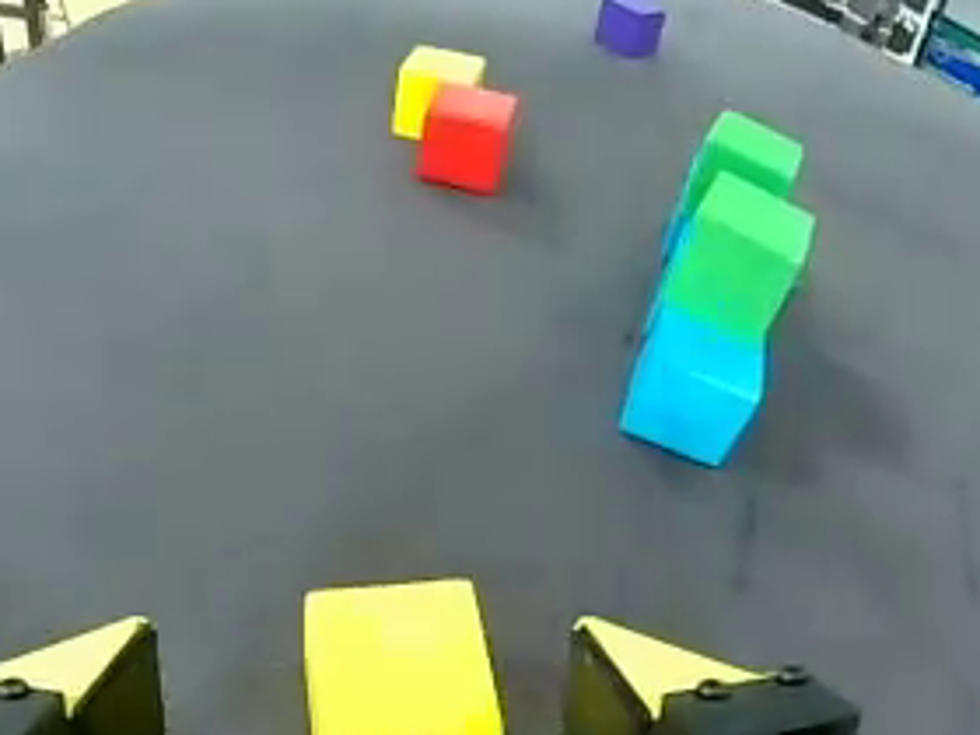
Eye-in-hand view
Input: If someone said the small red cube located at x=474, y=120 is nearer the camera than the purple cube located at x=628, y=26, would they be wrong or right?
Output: right
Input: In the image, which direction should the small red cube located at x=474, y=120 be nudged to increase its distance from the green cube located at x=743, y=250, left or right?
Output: left
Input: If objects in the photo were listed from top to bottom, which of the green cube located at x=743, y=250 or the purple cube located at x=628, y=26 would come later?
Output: the green cube
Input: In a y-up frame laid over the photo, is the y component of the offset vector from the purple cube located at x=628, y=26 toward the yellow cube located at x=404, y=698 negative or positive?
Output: negative
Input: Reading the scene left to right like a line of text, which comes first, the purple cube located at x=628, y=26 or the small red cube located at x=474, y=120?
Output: the small red cube
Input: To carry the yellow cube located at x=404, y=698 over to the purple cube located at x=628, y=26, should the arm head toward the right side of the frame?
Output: yes
